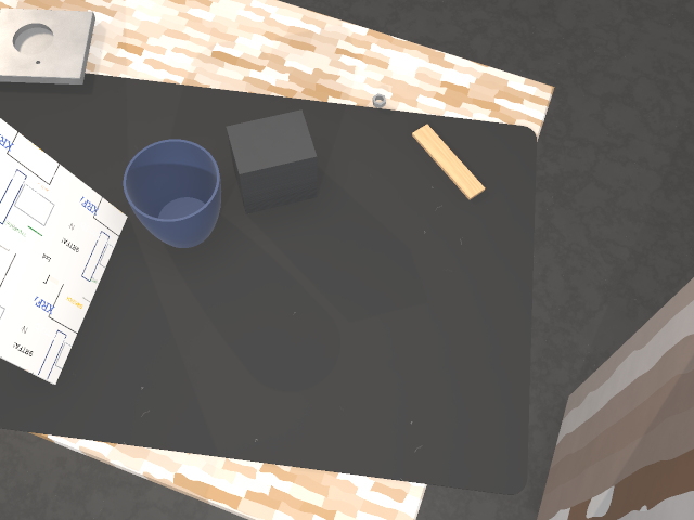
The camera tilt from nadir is 25 degrees.
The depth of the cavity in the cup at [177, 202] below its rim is 8 cm.
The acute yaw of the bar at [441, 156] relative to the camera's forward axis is 40 degrees.
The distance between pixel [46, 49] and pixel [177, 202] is 24 cm.
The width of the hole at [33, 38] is 4 cm.
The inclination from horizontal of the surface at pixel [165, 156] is 86 degrees.
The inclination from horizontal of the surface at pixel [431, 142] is 1 degree.
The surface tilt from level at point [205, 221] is 84 degrees.
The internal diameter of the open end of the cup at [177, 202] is 8 cm.
